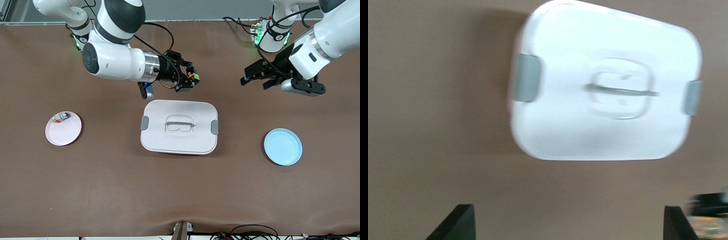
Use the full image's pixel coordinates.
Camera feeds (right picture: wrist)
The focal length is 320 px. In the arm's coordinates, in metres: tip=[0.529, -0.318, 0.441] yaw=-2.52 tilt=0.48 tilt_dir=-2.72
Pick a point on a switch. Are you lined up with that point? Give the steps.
Switch: at (710, 227)
Where the gripper would land: (465, 99)
Offset right in the picture ≈ 0.166 m
Offset up in the picture ≈ -0.082 m
Picture right, in the arm's axes = (cos(yaw), sin(yaw)) = (cos(-2.52), sin(-2.52)) = (-0.813, -0.582)
Picture up, in the arm's axes = (-sin(yaw), cos(yaw)) = (0.582, -0.813)
Move = offset right × picture right + offset up × picture up = 0.166 × (-0.813, -0.582) + (-0.082) × (0.582, -0.813) = (-0.183, -0.030) m
New position = tip + move = (0.529, -0.318) + (-0.183, -0.030) = (0.346, -0.348) m
Length of the move = √((-0.183)² + (-0.030)²) = 0.185 m
Lined up (within 0.02 m)? 0.185 ≥ 0.02, so no
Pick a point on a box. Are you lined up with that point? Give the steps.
Box: at (603, 82)
Where the gripper would land: (465, 99)
Offset right in the picture ≈ 0.186 m
Offset up in the picture ≈ 0.030 m
Picture right, in the arm's axes = (cos(yaw), sin(yaw)) = (cos(-2.52), sin(-2.52)) = (-0.813, -0.582)
Picture up, in the arm's axes = (-sin(yaw), cos(yaw)) = (0.582, -0.813)
Move = offset right × picture right + offset up × picture up = 0.186 × (-0.813, -0.582) + 0.030 × (0.582, -0.813) = (-0.134, -0.133) m
New position = tip + move = (0.529, -0.318) + (-0.134, -0.133) = (0.395, -0.451) m
Length of the move = √((-0.134)² + (-0.133)²) = 0.189 m
Lined up (within 0.02 m)? 0.189 ≥ 0.02, so no
